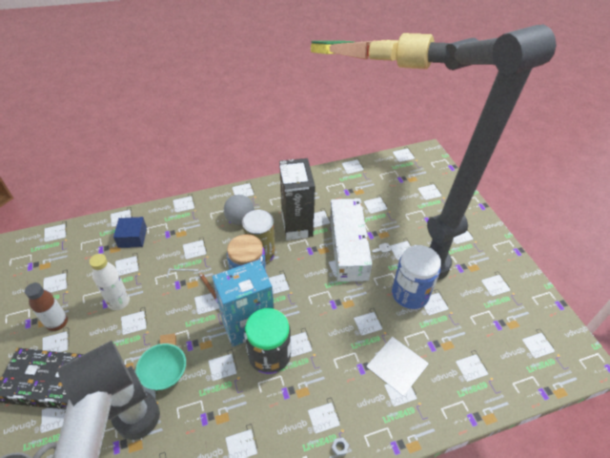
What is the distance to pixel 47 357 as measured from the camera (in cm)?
92.3

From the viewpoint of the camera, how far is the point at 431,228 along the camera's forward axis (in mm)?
1008

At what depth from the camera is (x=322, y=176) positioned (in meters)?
1.312

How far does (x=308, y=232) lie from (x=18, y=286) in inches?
25.65

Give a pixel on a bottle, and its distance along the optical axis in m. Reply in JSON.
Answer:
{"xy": [109, 282], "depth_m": 0.965}

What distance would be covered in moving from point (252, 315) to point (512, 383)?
1.687 feet

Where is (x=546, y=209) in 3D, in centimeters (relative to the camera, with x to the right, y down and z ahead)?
(105.8, -8.6, 214.1)

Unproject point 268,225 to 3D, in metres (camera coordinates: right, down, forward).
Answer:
(-0.077, -0.007, 1.032)

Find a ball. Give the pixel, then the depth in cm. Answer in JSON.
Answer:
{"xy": [237, 208], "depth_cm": 114.1}

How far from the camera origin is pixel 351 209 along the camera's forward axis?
115.1 cm

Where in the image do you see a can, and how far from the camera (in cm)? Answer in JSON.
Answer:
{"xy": [261, 231], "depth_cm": 102.4}

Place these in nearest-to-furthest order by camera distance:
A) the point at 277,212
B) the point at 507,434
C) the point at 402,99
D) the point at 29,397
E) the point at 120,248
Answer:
the point at 29,397
the point at 120,248
the point at 277,212
the point at 507,434
the point at 402,99

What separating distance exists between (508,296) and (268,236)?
539 mm

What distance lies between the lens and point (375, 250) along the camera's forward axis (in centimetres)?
114.3

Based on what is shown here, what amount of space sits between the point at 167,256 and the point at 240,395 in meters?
0.383

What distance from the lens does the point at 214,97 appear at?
2669mm

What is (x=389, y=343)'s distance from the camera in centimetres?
98.7

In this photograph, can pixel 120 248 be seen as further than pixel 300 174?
Yes

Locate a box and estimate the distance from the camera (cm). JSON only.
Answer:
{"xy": [350, 240], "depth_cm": 108.7}

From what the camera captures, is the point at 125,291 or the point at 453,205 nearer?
the point at 453,205

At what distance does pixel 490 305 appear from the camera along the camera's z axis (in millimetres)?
1050
